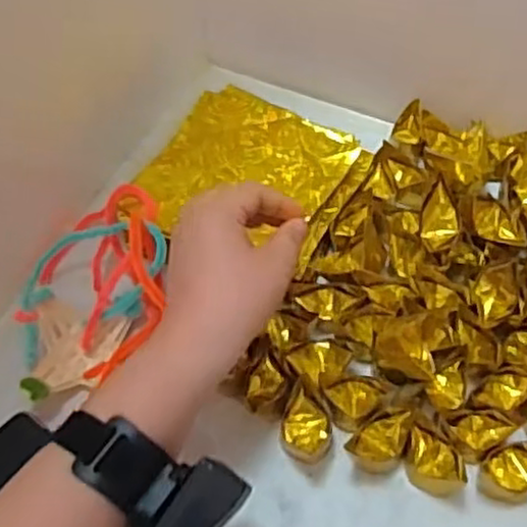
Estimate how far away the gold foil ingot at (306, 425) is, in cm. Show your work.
Edge pixels: (304, 388), (304, 464)
True size: about 5.3 cm
Size in pixels = 464 - 388 = 76 px
Focal length: about 730 px
Depth = focal length * true size / size in pixels = 730 * 5.3 / 76 = 50.9 cm
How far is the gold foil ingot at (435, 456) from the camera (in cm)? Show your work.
Edge pixels: (431, 431), (431, 494)
True size: about 4.3 cm
Size in pixels = 494 - 431 = 63 px
Depth = focal length * true size / size in pixels = 730 * 4.3 / 63 = 49.8 cm
